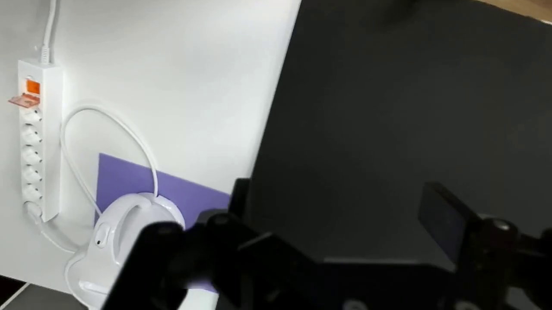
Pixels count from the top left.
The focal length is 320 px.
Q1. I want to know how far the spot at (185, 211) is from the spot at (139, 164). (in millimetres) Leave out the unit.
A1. 131

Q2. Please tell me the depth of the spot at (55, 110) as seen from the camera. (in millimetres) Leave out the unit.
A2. 584

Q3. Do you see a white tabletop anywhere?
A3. Yes

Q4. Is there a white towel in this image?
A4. No

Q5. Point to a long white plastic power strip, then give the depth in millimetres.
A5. (48, 141), 597 mm

